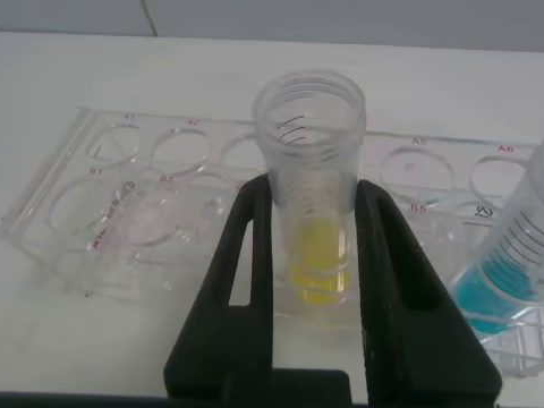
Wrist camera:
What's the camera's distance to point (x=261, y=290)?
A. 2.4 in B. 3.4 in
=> B
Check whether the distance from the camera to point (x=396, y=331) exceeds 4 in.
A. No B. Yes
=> A
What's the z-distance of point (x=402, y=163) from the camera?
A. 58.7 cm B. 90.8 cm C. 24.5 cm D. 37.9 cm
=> C
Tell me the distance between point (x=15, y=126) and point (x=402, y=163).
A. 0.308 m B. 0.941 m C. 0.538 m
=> A
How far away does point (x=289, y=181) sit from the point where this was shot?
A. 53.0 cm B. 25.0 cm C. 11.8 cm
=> C
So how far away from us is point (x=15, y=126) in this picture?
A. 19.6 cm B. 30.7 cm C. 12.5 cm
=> B
